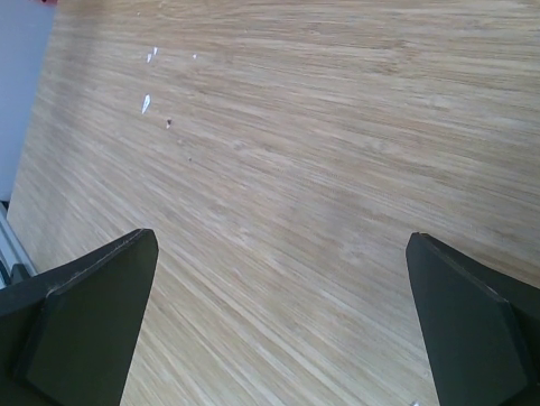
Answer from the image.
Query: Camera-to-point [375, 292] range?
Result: Approximately 7.3 inches.
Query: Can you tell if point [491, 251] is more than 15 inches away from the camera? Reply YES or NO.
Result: NO.
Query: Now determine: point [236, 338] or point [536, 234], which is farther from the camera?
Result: Point [236, 338].
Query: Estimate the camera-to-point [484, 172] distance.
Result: Approximately 6.2 inches.
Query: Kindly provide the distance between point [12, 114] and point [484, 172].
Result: Approximately 28.0 inches.
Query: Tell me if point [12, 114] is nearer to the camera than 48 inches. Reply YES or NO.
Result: YES.
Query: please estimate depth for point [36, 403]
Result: Approximately 3.3 inches.
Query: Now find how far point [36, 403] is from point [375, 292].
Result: Approximately 5.3 inches.
